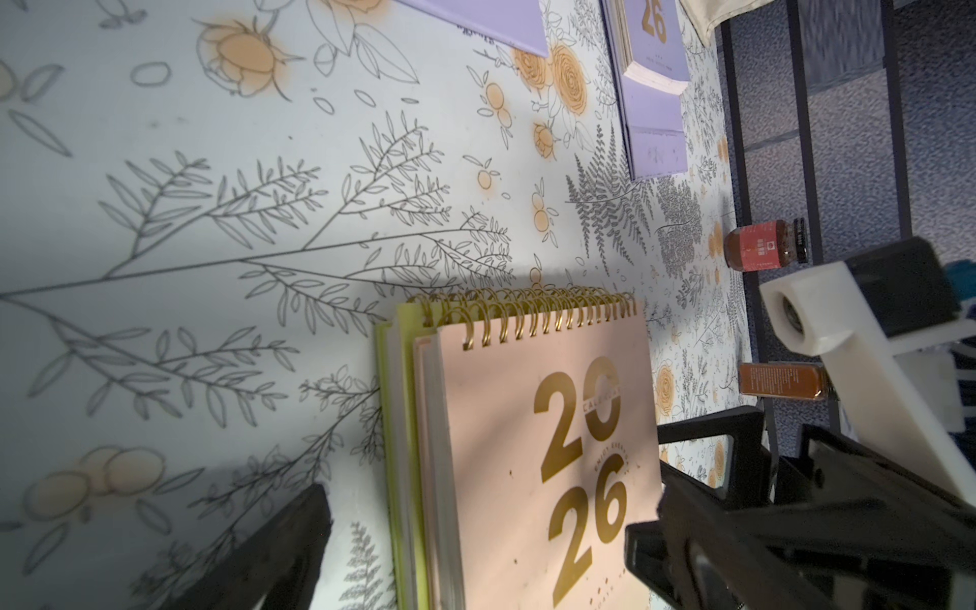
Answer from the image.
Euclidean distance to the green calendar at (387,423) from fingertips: 1.7 inches
